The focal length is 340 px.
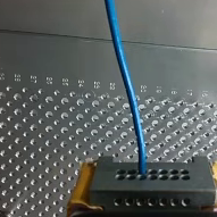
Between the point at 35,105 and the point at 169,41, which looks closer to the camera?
the point at 169,41

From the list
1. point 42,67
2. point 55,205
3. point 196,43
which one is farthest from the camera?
point 55,205

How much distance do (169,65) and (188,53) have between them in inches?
1.08

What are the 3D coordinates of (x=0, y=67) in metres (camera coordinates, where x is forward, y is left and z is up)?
(0.450, 0.134, 0.051)

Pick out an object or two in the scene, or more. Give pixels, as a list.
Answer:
- connector (151, 188)

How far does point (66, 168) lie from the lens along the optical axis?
0.478 metres

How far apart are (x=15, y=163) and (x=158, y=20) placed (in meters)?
0.269

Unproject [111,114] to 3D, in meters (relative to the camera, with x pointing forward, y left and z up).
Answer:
(0.451, -0.005, -0.007)

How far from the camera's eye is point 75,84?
0.446 m

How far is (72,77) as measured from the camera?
1.457 feet

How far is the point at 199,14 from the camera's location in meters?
0.408

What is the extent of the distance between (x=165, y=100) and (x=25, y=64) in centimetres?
18.2

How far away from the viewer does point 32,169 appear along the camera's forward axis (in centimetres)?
48.5

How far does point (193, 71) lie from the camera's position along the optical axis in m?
0.426

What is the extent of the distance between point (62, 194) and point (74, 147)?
77 mm

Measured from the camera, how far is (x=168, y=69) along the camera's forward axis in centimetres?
42.9

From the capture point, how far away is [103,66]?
1.431 ft

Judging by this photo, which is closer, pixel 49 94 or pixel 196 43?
pixel 196 43
